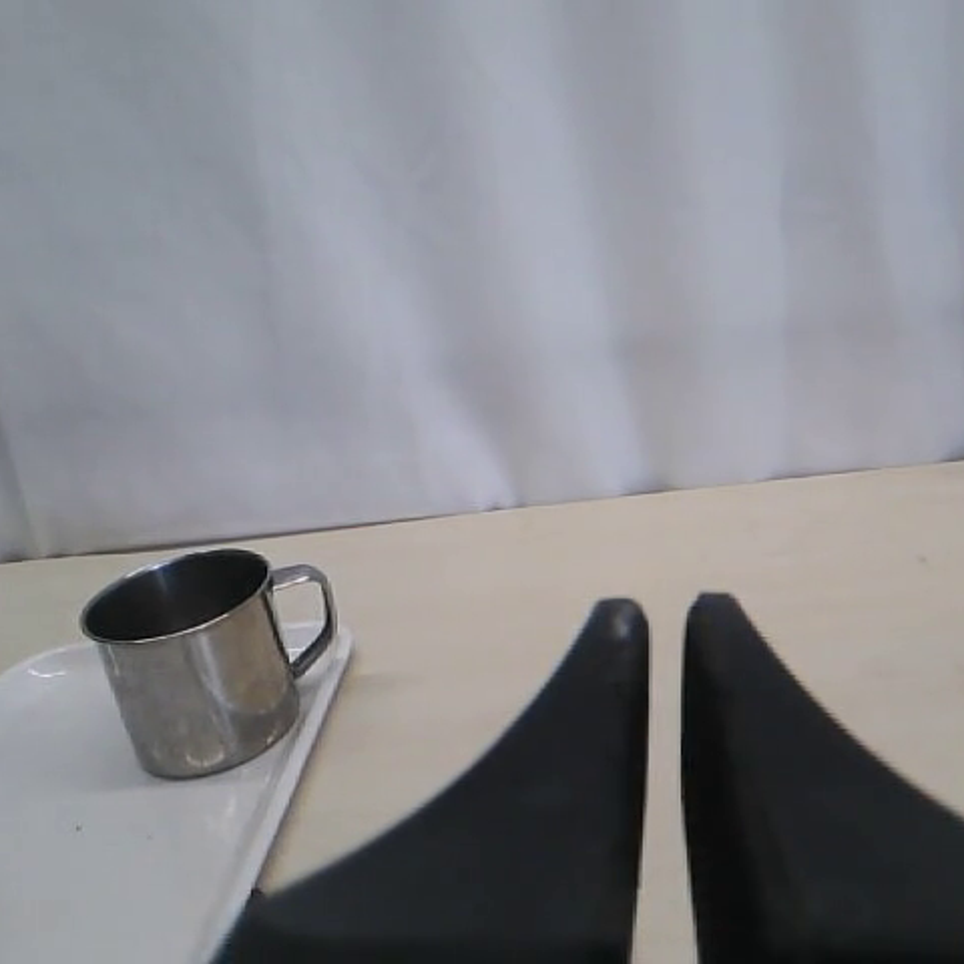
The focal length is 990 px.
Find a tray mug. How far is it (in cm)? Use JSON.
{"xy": [193, 675], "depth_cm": 44.6}
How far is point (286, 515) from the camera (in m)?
0.713
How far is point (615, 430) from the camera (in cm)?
70.0
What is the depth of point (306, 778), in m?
0.462
